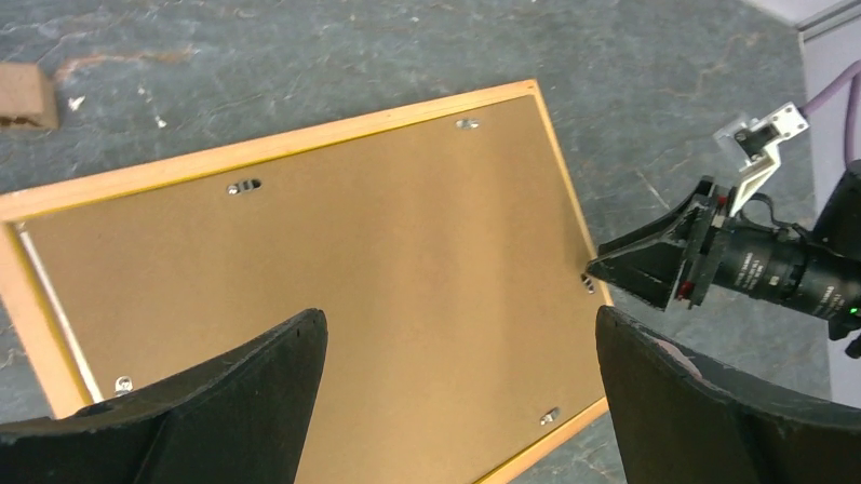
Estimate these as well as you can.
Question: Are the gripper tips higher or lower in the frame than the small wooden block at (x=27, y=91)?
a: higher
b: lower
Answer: b

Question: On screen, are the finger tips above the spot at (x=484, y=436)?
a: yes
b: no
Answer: a

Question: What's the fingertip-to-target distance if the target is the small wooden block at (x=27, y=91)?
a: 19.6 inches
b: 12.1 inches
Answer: b

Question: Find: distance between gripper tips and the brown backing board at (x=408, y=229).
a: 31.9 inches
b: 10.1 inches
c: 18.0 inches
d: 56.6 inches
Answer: b

